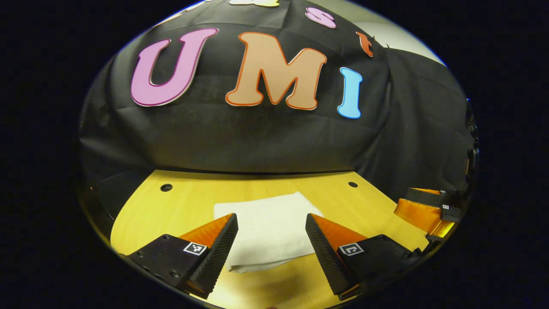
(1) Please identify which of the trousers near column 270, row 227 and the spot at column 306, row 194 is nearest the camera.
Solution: The trousers near column 270, row 227.
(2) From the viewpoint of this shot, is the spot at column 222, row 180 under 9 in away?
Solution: No.
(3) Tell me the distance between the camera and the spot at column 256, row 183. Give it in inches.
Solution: 20.9 in.
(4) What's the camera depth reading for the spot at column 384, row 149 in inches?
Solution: 24.4 in.
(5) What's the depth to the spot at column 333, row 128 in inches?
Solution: 20.6 in.
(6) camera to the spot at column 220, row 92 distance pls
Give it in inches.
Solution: 13.5 in.
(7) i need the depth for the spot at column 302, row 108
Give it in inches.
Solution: 17.5 in.
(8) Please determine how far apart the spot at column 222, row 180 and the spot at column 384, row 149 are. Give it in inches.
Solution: 34.8 in.
